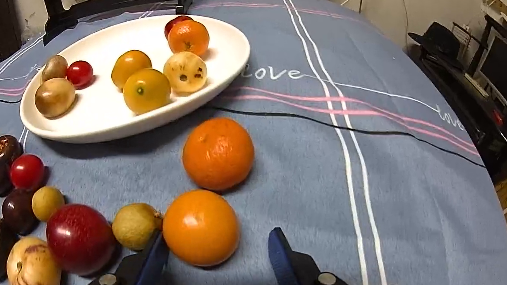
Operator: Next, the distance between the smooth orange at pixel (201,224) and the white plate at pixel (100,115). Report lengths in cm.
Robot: About 15.7 cm.
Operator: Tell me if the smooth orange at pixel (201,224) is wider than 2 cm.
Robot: Yes.
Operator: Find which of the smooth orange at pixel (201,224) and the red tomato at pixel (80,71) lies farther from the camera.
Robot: The red tomato.
